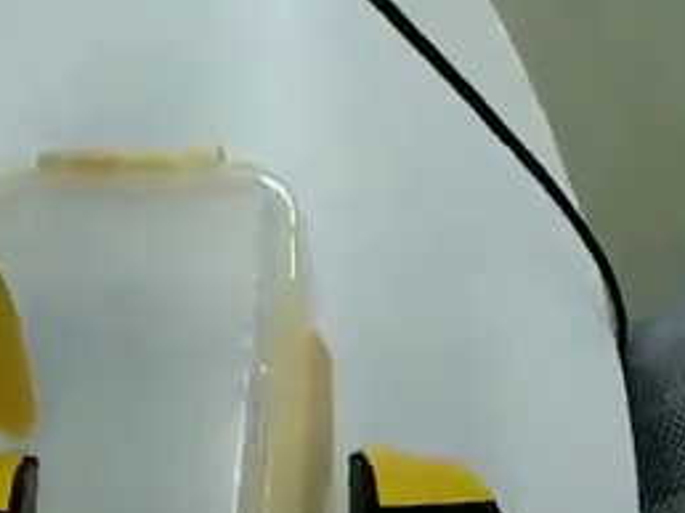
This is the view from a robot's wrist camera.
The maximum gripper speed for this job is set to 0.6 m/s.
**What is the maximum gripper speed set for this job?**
0.6 m/s

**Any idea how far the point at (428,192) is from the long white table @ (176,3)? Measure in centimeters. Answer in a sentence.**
The direct distance between the point at (428,192) and the long white table @ (176,3) works out to 20.0 centimeters.

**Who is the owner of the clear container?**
The photo does not show who owns the clear container.

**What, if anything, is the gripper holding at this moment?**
The gripper does not appear to be holding anything.

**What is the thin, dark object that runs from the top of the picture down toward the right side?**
It appears to be a black cable.

